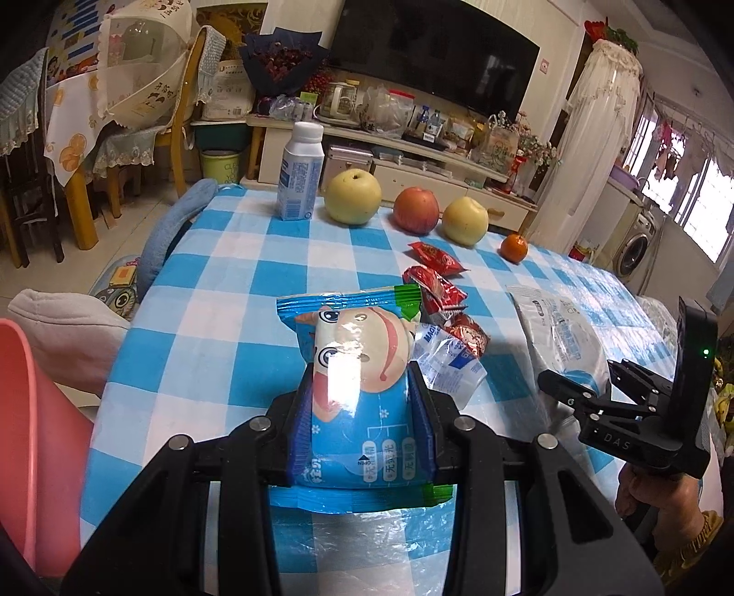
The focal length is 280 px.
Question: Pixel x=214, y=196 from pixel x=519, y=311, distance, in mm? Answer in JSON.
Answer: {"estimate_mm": 447}

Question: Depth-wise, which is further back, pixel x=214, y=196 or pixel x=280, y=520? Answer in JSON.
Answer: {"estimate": "pixel x=214, y=196"}

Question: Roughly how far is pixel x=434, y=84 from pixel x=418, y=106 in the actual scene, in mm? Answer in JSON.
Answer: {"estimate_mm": 176}

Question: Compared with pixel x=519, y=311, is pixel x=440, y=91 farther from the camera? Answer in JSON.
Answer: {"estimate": true}

